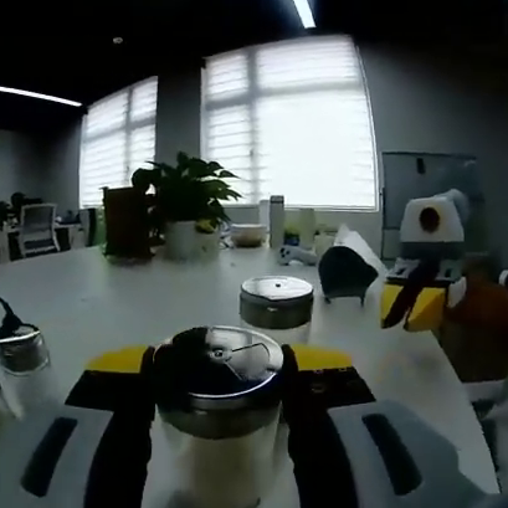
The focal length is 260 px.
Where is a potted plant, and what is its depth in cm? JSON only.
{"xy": [189, 194], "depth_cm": 87.8}
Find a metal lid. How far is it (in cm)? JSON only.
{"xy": [275, 302], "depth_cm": 16.7}
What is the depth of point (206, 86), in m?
2.63
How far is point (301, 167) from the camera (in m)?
2.28
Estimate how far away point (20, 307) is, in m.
0.38
